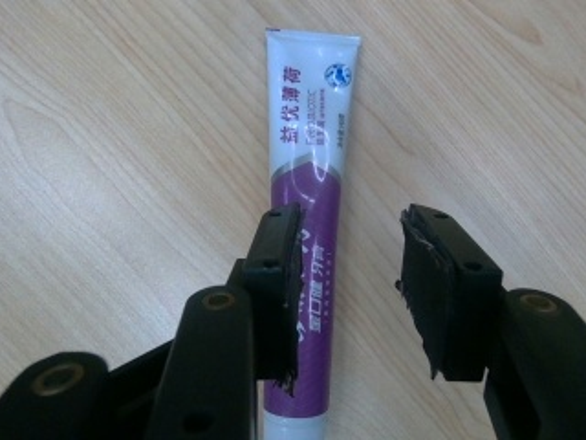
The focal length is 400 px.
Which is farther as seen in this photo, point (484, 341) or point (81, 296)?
point (81, 296)

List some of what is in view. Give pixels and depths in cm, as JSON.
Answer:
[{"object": "counter", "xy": [65, 184], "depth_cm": 19.0}, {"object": "toothpaste tube", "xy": [312, 173], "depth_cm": 17.7}]

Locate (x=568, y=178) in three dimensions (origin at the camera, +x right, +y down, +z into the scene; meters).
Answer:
(0.148, -0.022, 0.204)

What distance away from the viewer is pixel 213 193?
0.636 feet

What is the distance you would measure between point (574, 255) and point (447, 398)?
0.102m

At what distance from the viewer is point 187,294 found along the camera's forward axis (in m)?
0.192

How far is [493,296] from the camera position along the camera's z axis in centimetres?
7.1

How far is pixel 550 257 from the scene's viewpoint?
0.203 m

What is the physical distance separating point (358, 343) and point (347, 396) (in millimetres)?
27

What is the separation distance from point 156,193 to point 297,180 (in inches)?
2.71

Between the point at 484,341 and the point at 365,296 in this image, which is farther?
the point at 365,296

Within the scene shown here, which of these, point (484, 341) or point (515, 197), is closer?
point (484, 341)

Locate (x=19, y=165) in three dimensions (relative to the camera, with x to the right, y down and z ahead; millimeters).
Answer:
(-126, -25, 189)

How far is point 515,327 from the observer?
0.209ft

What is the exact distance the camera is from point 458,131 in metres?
0.201

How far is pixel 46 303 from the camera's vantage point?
188 millimetres

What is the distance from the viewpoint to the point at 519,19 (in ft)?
0.669

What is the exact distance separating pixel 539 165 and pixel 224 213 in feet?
0.544
